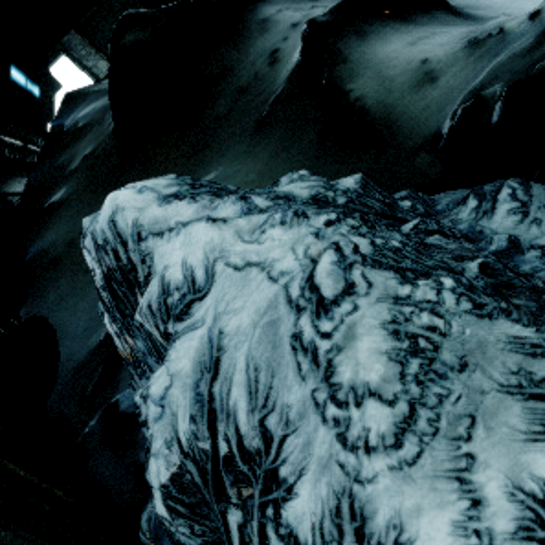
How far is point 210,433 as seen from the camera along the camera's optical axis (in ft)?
2.96

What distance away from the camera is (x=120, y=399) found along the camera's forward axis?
7.18 ft

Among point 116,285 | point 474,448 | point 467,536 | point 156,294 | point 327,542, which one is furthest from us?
point 116,285

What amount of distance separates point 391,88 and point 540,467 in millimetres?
2350

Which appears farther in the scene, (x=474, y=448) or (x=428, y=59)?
(x=428, y=59)

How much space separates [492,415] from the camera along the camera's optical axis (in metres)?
0.71

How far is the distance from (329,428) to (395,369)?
0.39ft

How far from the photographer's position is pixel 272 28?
13.0ft

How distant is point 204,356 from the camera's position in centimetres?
94

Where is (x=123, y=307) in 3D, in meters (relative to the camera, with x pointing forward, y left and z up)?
(1.27, 0.29, -0.07)

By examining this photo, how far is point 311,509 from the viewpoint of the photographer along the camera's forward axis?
0.77 m

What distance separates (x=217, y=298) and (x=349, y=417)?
328mm

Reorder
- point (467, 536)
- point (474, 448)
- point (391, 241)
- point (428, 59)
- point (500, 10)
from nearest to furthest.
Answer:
point (467, 536)
point (474, 448)
point (391, 241)
point (428, 59)
point (500, 10)

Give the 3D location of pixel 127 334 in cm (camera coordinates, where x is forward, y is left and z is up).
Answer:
(132, 29, -14)

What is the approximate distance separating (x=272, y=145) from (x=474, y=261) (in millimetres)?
2179

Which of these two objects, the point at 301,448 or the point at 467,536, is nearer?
the point at 467,536

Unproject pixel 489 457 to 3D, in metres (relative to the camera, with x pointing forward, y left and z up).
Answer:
(0.69, -0.27, -0.23)

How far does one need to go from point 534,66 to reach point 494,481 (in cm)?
175

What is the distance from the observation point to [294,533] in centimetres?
81

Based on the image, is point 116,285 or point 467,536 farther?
point 116,285

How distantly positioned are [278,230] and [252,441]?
319 mm

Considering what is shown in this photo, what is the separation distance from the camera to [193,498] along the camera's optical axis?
0.94m

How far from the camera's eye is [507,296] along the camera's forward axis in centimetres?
92
